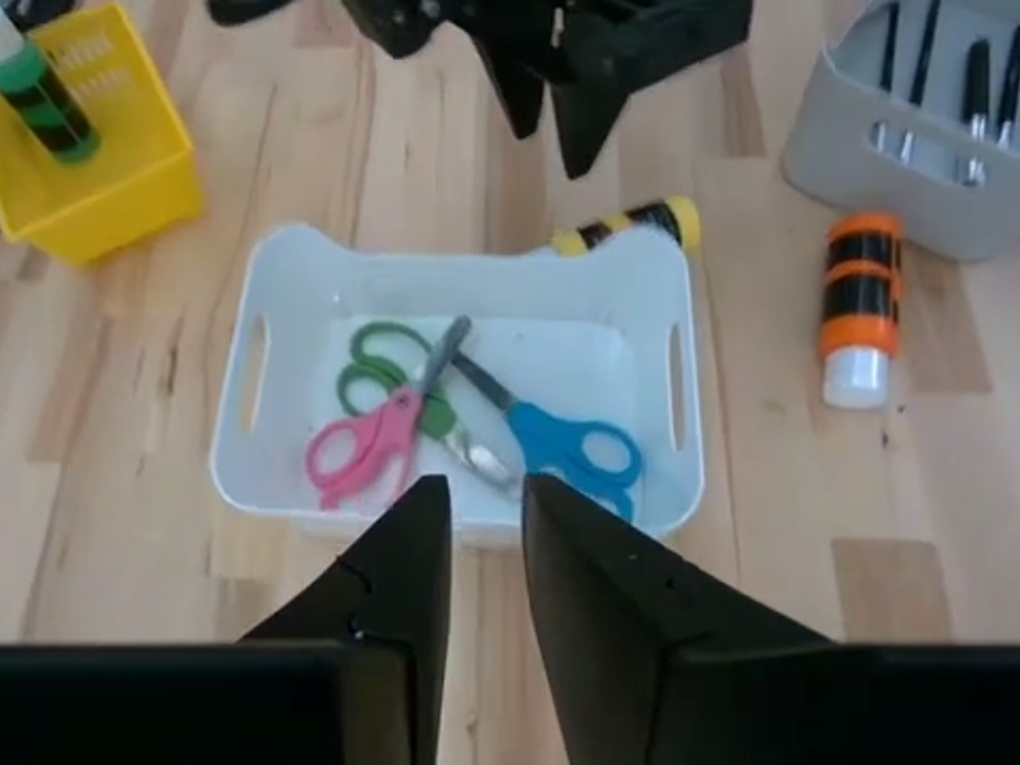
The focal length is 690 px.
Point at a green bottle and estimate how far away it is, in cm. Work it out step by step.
Position in the image: (28, 83)
Edge pixels: (4, 97), (48, 61)
Apparent size = √((48 - 4)² + (97 - 61)²) = 57 px
Real size ≈ 3.4 cm
Distance = focal length × real size / apparent size = 690 × 3.4 / 57 = 41.2 cm
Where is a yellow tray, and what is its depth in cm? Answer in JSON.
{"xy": [90, 205], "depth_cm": 37.7}
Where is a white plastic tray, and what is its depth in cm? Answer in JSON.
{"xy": [581, 317], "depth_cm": 37.1}
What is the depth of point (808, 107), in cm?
35.8
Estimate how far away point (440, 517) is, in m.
0.087
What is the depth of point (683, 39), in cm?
22.1
